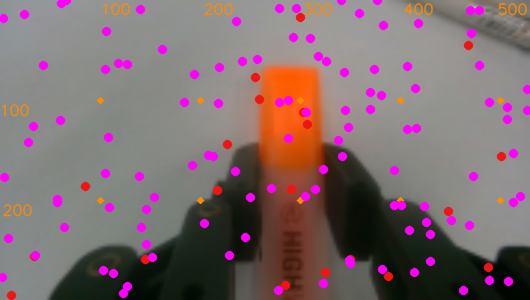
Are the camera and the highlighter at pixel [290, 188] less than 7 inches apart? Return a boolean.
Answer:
True
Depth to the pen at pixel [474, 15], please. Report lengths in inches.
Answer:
About 5.2 inches.
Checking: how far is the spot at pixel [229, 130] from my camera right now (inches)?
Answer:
About 4.6 inches.
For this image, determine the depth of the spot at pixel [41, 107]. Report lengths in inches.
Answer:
About 4.5 inches.
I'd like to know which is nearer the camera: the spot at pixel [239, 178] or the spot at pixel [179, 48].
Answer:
The spot at pixel [239, 178].
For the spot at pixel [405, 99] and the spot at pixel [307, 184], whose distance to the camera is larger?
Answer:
The spot at pixel [405, 99].
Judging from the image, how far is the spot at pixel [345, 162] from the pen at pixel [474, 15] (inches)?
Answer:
About 4.6 inches.
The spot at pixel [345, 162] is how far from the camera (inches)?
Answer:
About 3.3 inches.
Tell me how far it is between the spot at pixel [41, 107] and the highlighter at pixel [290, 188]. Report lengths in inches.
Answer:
About 4.4 inches.
